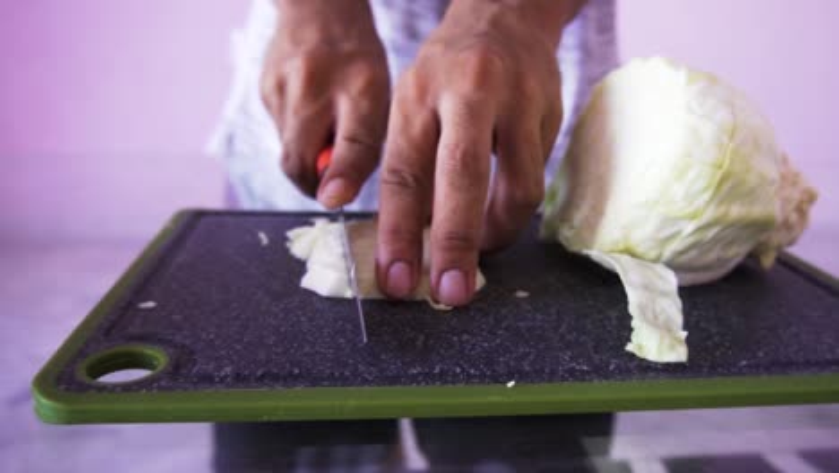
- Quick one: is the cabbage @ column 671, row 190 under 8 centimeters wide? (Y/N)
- N
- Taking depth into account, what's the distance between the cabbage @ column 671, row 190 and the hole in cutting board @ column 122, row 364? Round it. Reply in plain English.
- The cabbage @ column 671, row 190 and the hole in cutting board @ column 122, row 364 are 29 centimeters apart.
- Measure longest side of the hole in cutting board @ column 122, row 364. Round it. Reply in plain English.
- The true length of the hole in cutting board @ column 122, row 364, not its pixel size, is 4 centimeters.
